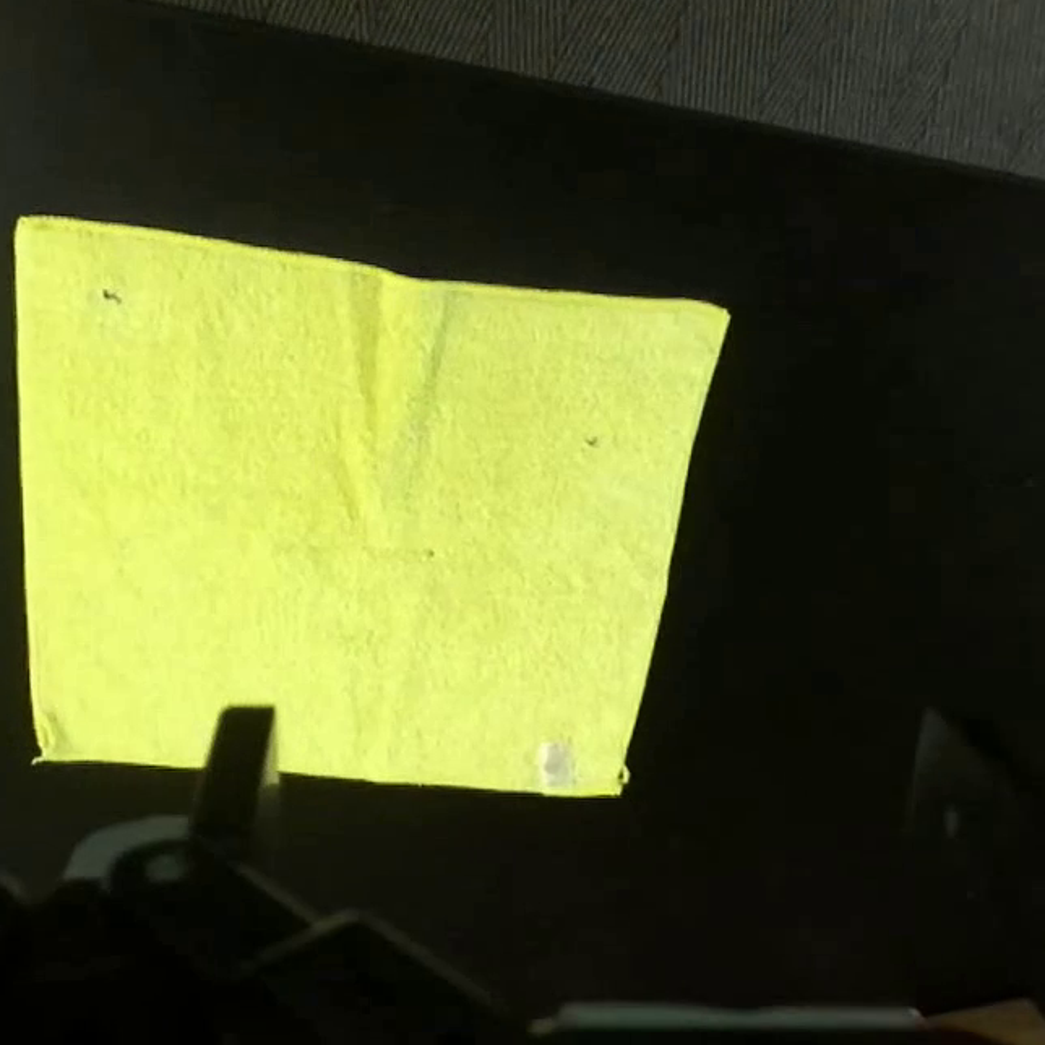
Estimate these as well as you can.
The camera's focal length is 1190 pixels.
Could you tell me the width of the yellow cloth?
1. 5.6 centimetres
2. 19.6 centimetres
3. 10.5 centimetres
4. 36.4 centimetres
Answer: 4. 36.4 centimetres
Depth of the yellow cloth from the viewer?
1. 64.1 centimetres
2. 107.0 centimetres
Answer: 1. 64.1 centimetres
